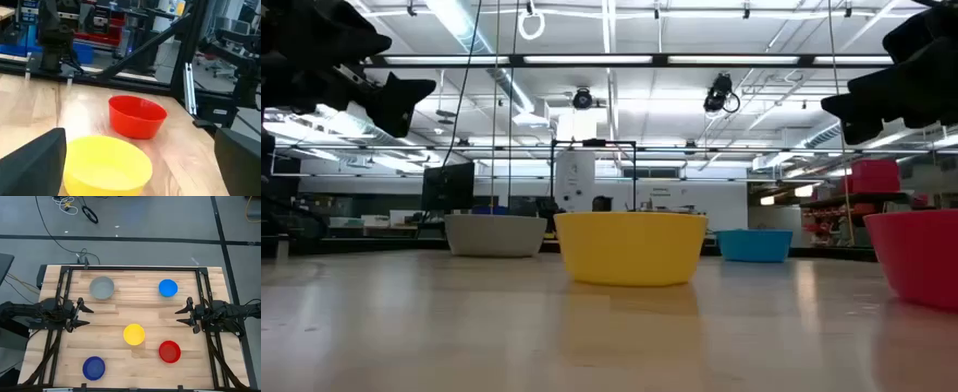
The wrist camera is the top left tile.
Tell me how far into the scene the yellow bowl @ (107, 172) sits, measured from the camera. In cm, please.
41.5 cm.
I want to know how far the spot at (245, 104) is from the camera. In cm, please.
93.1 cm.
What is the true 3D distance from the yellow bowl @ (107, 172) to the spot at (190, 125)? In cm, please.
32.0 cm.
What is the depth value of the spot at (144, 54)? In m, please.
0.798 m.
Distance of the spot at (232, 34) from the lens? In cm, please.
96.9 cm.
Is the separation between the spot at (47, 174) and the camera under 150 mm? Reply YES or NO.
YES.
